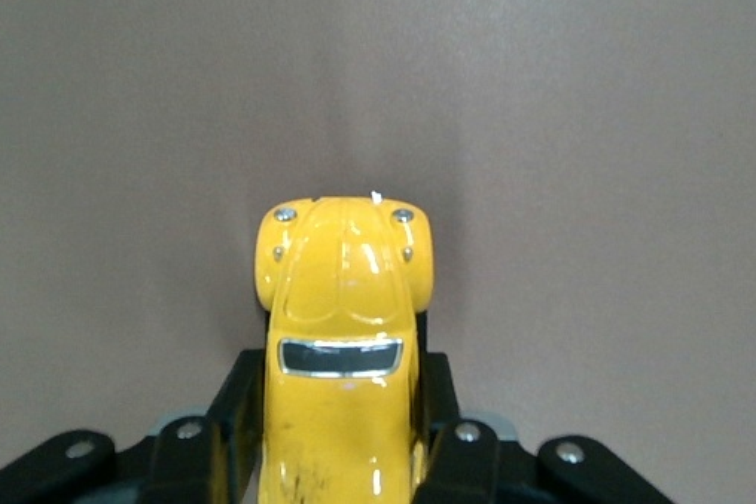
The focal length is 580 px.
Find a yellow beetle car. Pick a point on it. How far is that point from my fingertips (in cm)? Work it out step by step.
Where the fingertips would meet: at (346, 384), depth: about 16.4 cm
Yellow beetle car: at (343, 262), depth: about 14.0 cm
Forward = object depth - fingertip depth = 14.0 - 16.4 = -2.4 cm
Right of the fingertips: about 0.1 cm
Down from the fingertips: about -3.8 cm
Straight-line distance = sqrt(forward^2 + right^2 + down^2) = sqrt((-2.4)^2 + 0.1^2 + (-3.8)^2) = 4.5 cm
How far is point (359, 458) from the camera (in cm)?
13.1
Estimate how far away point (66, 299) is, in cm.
16.7
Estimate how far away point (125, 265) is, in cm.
16.7
